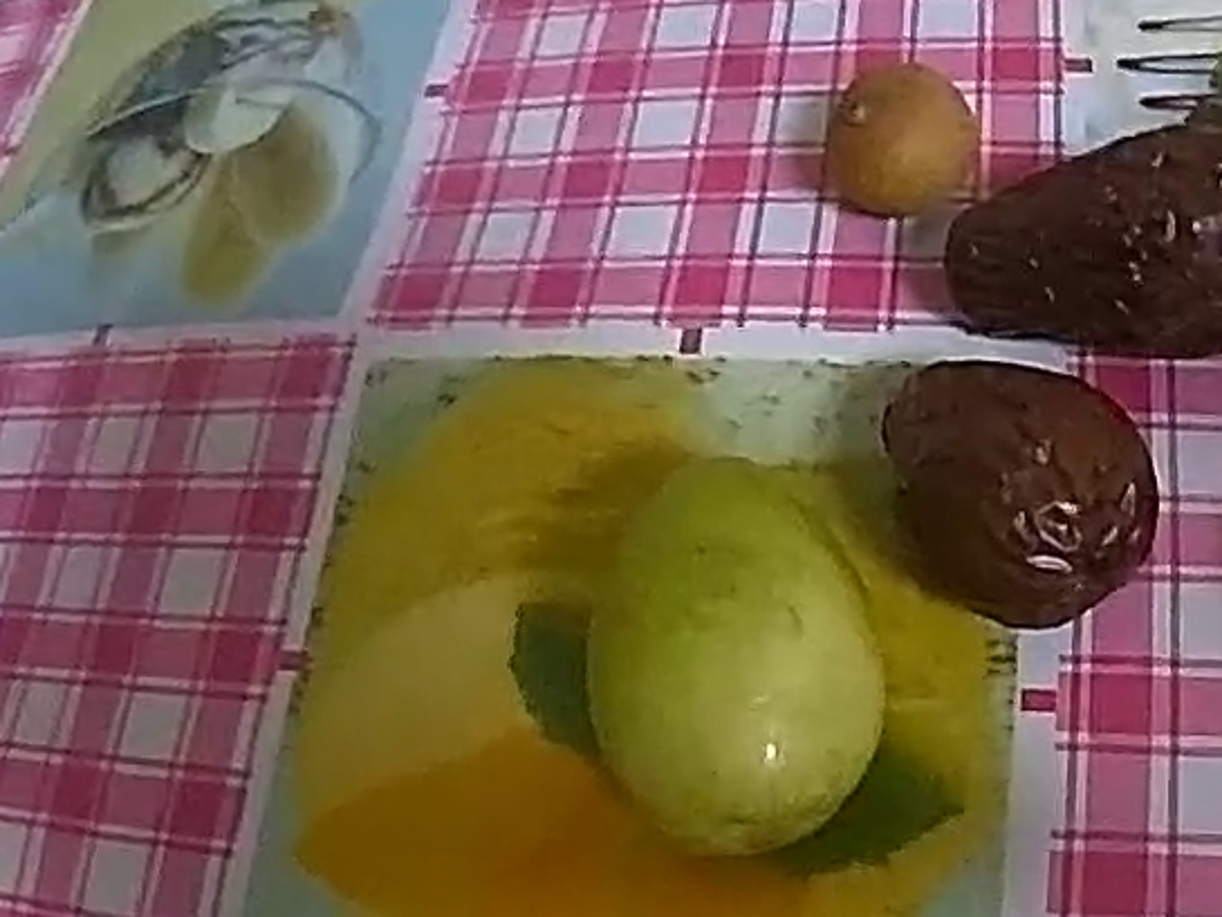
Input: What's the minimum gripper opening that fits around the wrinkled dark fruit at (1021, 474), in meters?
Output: 0.035
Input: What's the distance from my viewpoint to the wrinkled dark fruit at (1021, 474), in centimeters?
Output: 18.0
